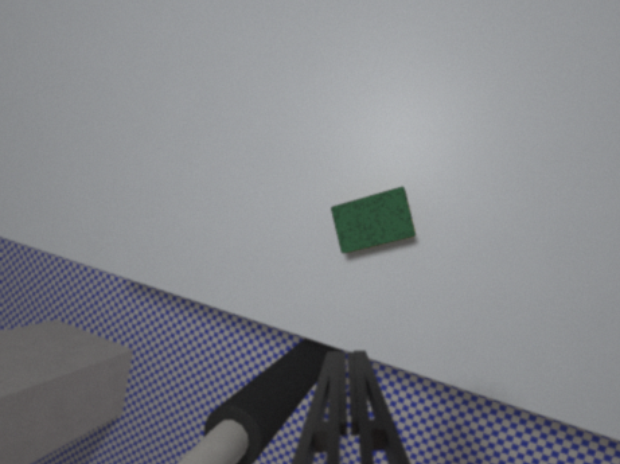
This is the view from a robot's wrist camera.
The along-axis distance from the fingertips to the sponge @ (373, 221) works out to 0.267 m.
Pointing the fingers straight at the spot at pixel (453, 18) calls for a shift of 0.128 m to the right and 0.176 m up.
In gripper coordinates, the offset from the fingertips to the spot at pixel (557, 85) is 0.229 m to the right, 0.105 m up and 0.293 m forward.
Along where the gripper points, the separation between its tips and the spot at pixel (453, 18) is 0.350 m.
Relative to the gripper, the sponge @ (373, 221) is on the right.
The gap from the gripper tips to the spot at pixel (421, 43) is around 0.394 m.
